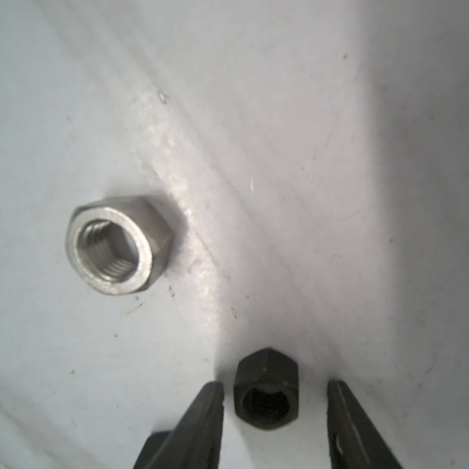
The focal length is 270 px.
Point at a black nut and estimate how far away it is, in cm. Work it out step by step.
Pixel: (267, 372)
Endpoints: (233, 388), (298, 388)
Apparent size = 298 − 233 = 65 px
Actual size ≈ 2.0 cm
Distance = focal length × actual size / apparent size = 270 × 2.0 / 65 = 8.3 cm
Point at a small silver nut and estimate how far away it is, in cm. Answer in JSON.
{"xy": [125, 246], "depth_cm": 8.3}
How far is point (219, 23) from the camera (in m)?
0.07
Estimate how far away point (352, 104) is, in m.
0.07
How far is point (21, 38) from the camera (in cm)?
6.9
